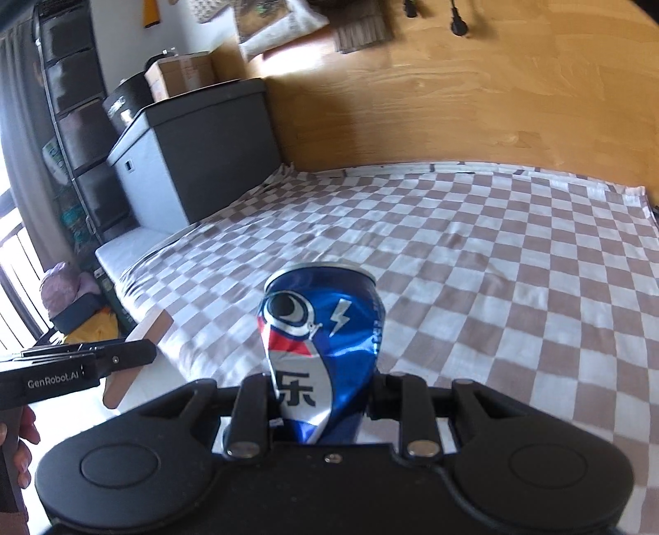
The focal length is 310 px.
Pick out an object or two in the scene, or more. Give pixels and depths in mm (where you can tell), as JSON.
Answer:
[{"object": "blue soda can", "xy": [325, 350], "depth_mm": 88}, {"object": "stick", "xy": [156, 327]}, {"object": "checked cloth", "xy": [494, 268], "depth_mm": 329}]

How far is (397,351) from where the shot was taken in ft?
0.883

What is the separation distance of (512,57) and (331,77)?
0.430 metres

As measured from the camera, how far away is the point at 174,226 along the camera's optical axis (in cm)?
78.0

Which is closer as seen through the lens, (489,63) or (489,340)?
(489,340)

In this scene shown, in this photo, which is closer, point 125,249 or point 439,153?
point 439,153

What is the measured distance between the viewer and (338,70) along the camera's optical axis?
60.0 cm

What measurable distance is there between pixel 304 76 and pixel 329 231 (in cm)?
48.3

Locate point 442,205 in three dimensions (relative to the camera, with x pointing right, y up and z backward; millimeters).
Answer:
(184, 138, -498)

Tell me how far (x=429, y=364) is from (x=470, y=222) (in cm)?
27.4

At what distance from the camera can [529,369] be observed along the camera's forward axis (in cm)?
21.0

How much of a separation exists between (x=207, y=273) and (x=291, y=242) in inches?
6.17

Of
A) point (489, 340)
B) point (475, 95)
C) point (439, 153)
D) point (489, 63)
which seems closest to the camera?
point (489, 340)

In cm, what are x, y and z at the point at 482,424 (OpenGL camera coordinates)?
(3.6, -3.4, -6.3)

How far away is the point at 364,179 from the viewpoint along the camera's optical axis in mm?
714

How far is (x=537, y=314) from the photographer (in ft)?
0.832

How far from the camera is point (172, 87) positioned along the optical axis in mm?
737

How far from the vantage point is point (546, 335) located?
0.231m
